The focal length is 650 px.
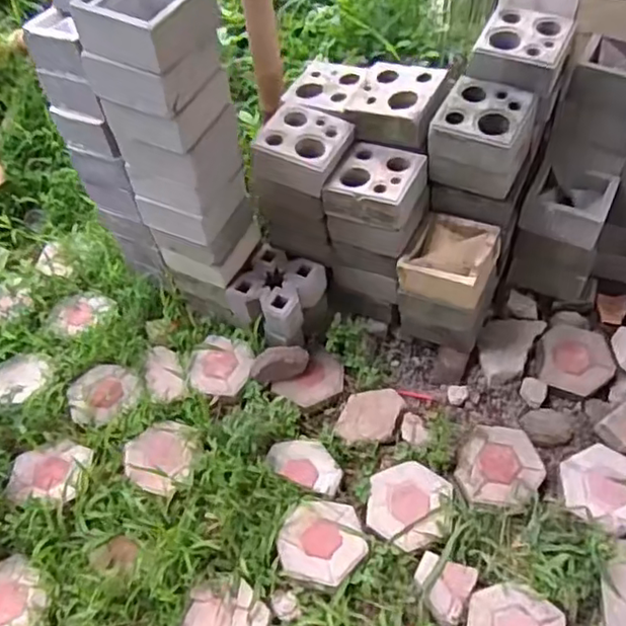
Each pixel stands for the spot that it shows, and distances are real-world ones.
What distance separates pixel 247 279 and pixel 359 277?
0.989ft

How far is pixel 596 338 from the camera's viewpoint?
1.719 m

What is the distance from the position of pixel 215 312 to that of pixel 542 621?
112.3cm

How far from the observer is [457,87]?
5.090 ft

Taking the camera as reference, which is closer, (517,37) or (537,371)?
(517,37)

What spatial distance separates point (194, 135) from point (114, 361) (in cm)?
70.6

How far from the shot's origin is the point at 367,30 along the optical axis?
2.320 meters

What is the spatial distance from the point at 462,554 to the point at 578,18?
4.277 feet

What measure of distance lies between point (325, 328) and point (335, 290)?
11.4cm

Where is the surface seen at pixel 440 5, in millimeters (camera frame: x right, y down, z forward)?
(456, -1103, 2313)

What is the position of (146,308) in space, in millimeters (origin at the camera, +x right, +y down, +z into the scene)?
(-486, -13, 1881)

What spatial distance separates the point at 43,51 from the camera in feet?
4.799

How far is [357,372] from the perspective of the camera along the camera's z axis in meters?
1.756

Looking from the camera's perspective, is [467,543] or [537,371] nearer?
[467,543]

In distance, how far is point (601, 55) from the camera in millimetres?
1523

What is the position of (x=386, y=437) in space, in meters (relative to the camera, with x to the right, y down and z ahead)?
(0.187, 0.315, 1.639)

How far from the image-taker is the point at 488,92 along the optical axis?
1.525 metres

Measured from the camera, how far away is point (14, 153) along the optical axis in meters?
2.145

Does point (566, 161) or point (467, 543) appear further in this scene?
point (566, 161)

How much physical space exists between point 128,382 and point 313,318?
53.9 cm

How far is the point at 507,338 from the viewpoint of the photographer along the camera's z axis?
1.757m
